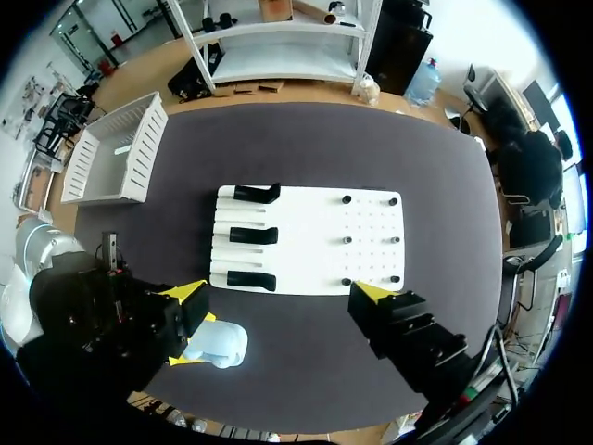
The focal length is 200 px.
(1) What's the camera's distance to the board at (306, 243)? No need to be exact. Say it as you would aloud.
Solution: twenty-eight centimetres
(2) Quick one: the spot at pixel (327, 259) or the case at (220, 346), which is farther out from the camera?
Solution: the spot at pixel (327, 259)
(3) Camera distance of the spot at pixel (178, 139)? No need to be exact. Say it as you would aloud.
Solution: thirty-four centimetres
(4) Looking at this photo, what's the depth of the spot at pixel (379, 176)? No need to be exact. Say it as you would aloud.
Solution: thirty centimetres
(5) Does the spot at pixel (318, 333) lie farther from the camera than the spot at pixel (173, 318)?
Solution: yes
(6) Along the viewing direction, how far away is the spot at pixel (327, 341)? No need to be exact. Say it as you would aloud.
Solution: twenty-five centimetres
